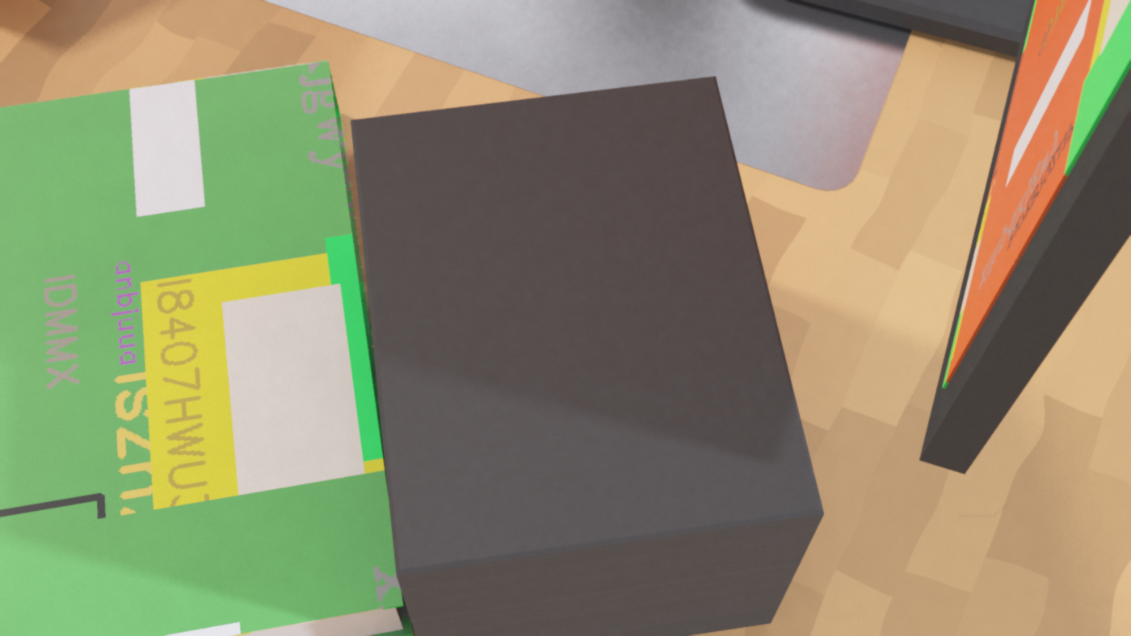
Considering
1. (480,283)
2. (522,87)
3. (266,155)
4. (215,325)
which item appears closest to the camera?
(480,283)

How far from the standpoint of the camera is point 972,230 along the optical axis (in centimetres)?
37.6

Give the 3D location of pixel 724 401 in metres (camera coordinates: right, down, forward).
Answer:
(0.030, 0.016, 0.271)

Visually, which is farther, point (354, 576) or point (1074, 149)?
point (354, 576)

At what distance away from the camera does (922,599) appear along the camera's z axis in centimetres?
33.0

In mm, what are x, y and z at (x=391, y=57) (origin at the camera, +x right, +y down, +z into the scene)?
(-49, -73, 401)

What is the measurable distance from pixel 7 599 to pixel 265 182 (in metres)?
0.114

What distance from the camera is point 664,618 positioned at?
309mm

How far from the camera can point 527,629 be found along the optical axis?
300mm

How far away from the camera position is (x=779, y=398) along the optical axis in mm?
271

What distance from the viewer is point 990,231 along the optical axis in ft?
0.793

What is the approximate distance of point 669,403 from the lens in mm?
271

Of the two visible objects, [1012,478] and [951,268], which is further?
[951,268]

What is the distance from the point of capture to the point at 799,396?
1.161 ft

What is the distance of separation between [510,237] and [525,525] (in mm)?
61

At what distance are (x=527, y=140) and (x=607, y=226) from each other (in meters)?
0.026

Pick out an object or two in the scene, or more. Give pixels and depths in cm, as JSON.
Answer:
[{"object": "box", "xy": [579, 368], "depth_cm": 27.4}]

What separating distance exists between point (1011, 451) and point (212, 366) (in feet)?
0.628
